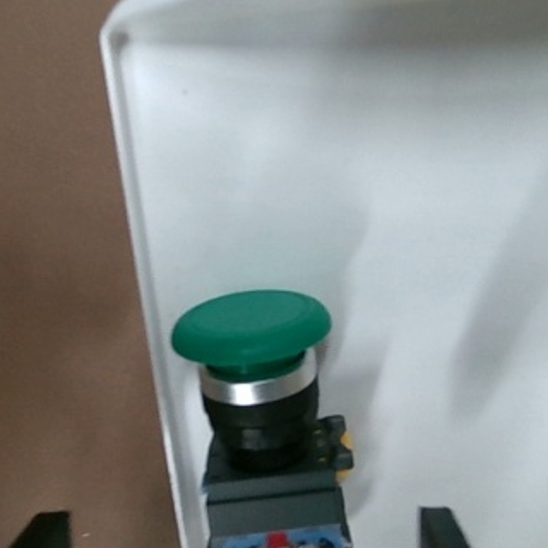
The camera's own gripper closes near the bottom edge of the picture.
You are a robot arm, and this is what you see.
What is the up/down distance the TCP must travel in the tool frame to align with the green-capped button?
up 4.7 cm
How far apart sideways are the gripper tips and the green-capped button, and in what direction?
right 0.2 cm
How far ahead of the fingertips, along the gripper's axis, is the green-capped button?
roughly 0.6 cm
